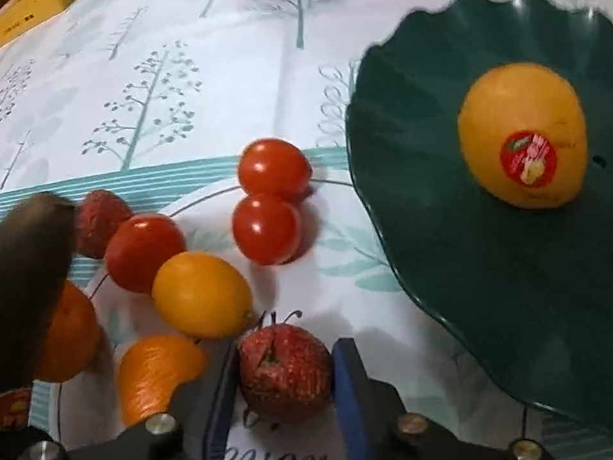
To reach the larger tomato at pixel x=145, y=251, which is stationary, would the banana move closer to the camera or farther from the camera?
farther
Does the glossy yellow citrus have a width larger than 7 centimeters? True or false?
false
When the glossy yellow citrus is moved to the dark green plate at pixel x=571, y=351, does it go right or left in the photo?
right
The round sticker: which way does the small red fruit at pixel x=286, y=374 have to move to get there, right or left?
right
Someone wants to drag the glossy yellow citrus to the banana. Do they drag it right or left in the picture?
left
